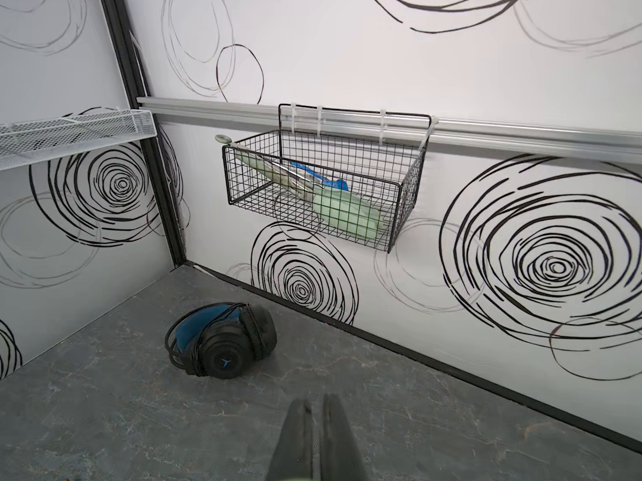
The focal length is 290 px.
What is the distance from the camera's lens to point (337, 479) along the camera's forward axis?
60 mm

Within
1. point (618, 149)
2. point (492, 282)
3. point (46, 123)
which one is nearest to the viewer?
point (618, 149)

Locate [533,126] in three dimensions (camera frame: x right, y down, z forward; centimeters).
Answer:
(27.6, -13.8, 38.5)

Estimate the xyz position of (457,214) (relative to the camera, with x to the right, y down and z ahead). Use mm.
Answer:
(228, -40, 493)

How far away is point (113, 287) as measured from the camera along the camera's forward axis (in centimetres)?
75.2

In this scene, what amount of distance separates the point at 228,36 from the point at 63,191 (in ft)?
1.55

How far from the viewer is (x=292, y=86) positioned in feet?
1.74

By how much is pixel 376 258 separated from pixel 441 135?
261 mm

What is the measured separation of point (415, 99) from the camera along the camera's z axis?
1.461 ft

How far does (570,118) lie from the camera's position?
0.37m

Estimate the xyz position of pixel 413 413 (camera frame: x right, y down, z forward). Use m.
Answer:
(0.160, 0.280, 0.499)

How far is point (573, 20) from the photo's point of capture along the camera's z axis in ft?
1.11

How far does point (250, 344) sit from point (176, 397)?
15.5cm

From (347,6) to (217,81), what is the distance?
310mm

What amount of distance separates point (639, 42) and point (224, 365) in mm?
684

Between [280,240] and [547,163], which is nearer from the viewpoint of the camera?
[547,163]

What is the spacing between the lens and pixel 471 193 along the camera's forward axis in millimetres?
469

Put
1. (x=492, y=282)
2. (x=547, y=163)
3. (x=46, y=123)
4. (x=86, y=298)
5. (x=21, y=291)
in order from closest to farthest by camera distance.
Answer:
1. (x=547, y=163)
2. (x=492, y=282)
3. (x=46, y=123)
4. (x=21, y=291)
5. (x=86, y=298)

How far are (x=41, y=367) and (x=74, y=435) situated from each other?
195mm

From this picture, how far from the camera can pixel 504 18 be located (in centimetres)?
36.5

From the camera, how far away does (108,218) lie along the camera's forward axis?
70.9 centimetres

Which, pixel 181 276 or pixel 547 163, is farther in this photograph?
pixel 181 276
